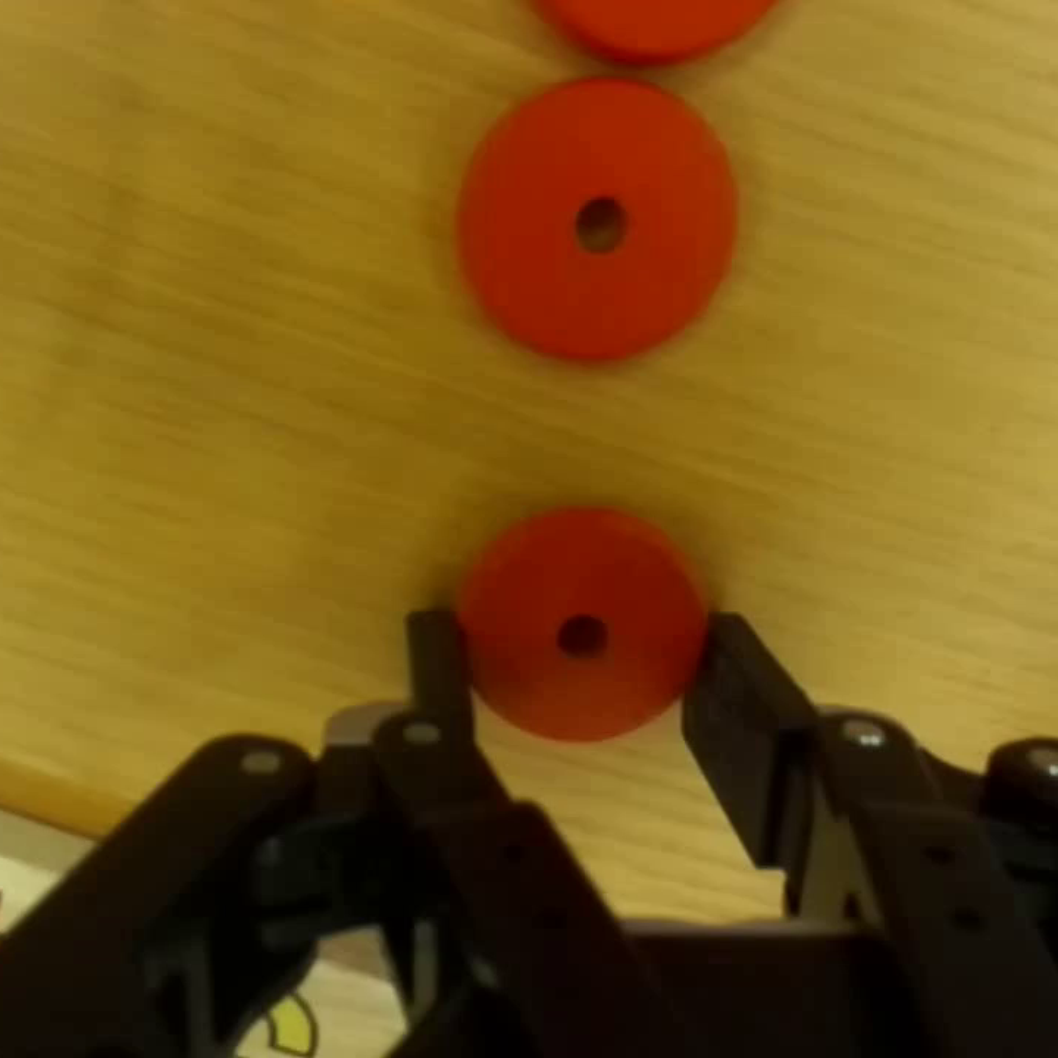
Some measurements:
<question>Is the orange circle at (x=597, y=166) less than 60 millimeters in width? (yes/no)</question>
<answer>Yes</answer>
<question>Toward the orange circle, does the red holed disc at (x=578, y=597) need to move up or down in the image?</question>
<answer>Up</answer>
